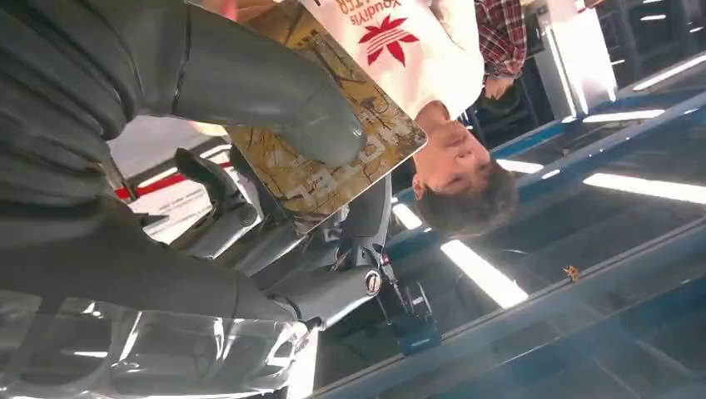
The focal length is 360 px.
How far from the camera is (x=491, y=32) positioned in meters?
2.159

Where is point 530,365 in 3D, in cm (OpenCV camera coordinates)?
(103.2, 95.7, 209.4)

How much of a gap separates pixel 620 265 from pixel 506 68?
54.03 inches

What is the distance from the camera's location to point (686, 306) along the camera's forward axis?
1940 mm

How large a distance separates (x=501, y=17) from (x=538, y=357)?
201.9 cm

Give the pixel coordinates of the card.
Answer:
(343, 184)

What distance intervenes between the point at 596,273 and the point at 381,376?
149.9 cm

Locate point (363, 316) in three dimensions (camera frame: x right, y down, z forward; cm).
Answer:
(8.8, 115.0, 363.2)

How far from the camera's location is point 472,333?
230.2cm

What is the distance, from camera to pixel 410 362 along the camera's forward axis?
2.357 m

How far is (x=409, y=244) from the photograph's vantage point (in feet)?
13.254

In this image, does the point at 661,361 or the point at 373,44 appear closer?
the point at 373,44

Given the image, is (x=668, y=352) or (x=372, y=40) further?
(x=668, y=352)

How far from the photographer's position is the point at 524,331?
89.05 inches

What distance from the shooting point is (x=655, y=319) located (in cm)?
197.2

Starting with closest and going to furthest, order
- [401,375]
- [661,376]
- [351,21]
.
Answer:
[351,21]
[661,376]
[401,375]

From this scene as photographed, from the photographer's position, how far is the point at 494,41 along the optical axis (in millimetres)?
2173

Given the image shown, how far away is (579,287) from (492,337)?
0.614 m
